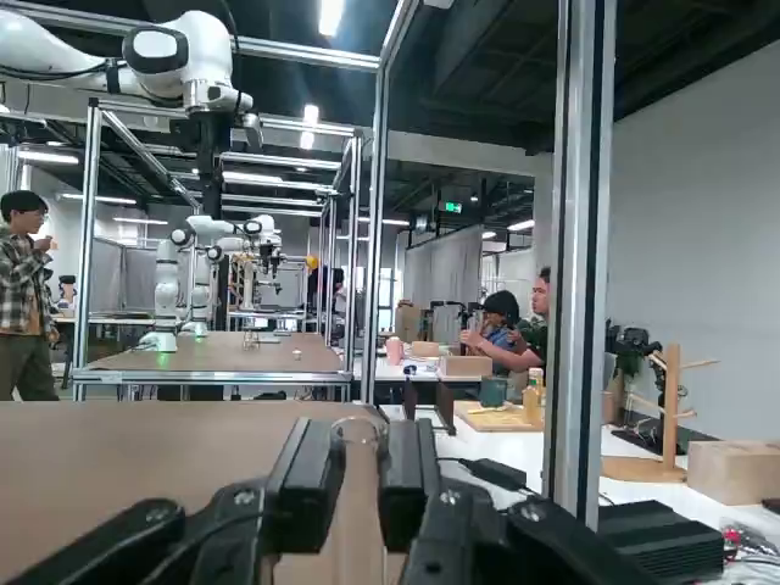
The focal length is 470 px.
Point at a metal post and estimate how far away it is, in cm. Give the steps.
Location: (586, 21)
Edges: (556, 262), (606, 264)
Size in pixels = sqrt((606 - 556)**2 + (264 - 262)**2) = 50 px
Physical size ~ 4.6 cm
Distance = focal length * physical size / size in pixels = 470 * 4.6 / 50 = 43.2 cm
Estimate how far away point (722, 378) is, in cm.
356.3
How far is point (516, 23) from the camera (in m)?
3.69
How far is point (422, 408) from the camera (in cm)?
160.1
